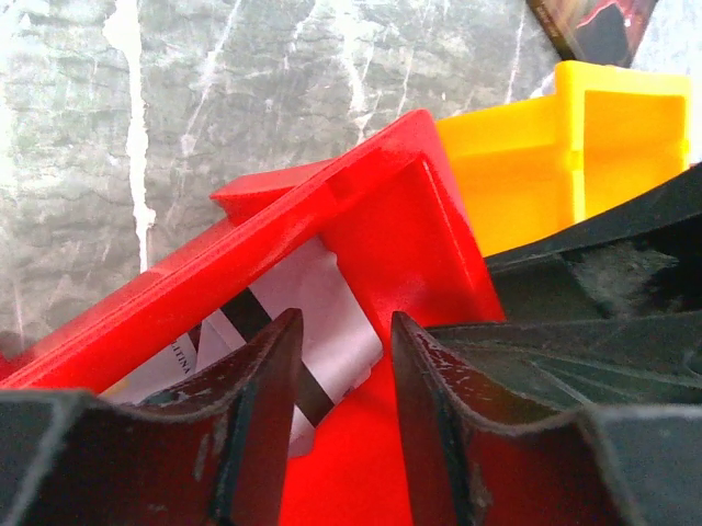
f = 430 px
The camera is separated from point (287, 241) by nine centimetres.
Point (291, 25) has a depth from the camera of seventeen centimetres.
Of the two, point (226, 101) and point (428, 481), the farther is point (226, 101).
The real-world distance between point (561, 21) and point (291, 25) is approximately nineteen centimetres.
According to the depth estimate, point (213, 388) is eight centimetres from the camera.
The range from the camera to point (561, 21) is twenty-six centimetres.
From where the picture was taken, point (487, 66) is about twenty-four centimetres away.
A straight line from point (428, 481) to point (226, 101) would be fourteen centimetres long.
